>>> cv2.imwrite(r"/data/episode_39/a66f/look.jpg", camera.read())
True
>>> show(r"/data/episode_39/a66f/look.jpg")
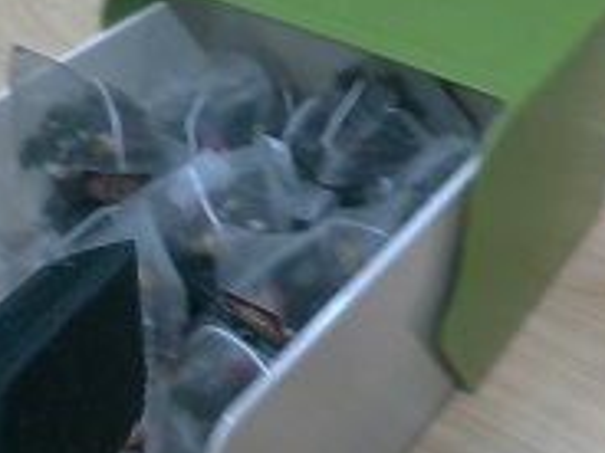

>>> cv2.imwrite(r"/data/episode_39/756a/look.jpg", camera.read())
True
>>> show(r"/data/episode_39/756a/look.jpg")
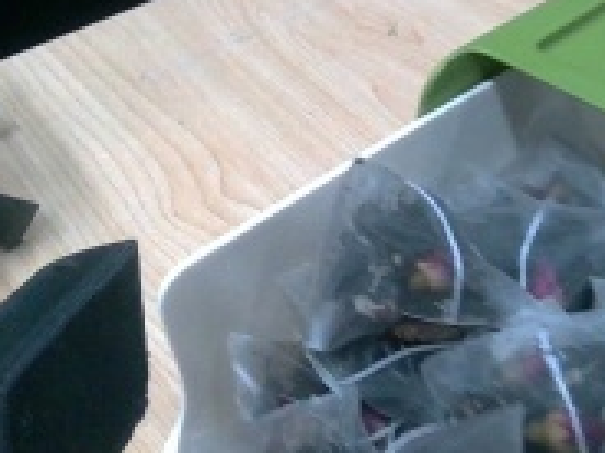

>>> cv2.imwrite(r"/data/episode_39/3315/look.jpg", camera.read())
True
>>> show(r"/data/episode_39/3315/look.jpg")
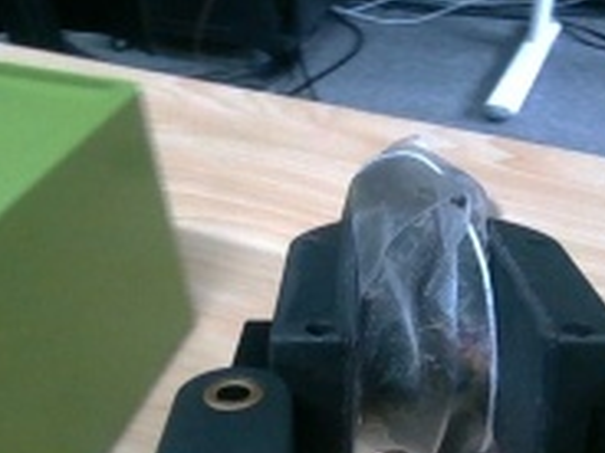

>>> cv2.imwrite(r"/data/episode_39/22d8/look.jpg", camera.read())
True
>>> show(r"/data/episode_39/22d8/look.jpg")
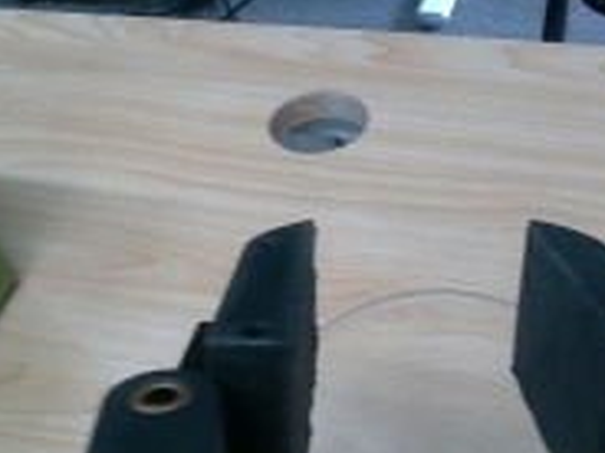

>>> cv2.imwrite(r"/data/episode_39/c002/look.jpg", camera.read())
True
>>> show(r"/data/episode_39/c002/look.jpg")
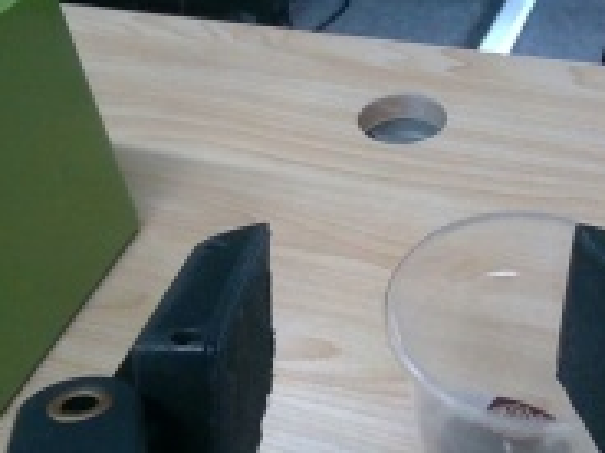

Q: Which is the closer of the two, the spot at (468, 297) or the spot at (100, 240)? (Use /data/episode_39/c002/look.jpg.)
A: The spot at (468, 297).
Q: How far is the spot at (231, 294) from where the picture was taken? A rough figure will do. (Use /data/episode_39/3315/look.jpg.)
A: 364 millimetres.
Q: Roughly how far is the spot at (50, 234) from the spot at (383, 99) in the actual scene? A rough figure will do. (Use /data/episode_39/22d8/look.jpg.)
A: 171 millimetres.
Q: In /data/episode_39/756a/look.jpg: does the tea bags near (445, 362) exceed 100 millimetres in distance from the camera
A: Yes.
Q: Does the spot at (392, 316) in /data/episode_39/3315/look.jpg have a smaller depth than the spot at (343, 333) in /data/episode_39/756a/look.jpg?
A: Yes.
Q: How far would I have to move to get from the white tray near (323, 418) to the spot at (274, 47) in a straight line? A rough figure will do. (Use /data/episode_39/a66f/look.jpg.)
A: 138 millimetres.
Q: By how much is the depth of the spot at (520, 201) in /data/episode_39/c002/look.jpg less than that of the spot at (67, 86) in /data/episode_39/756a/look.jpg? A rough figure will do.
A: 87 millimetres.
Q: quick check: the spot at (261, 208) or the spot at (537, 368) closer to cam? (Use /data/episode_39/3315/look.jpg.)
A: The spot at (537, 368).
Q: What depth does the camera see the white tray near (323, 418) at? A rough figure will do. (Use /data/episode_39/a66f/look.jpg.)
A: 168 millimetres.
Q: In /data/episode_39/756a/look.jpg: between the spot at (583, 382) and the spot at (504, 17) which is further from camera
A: The spot at (504, 17).
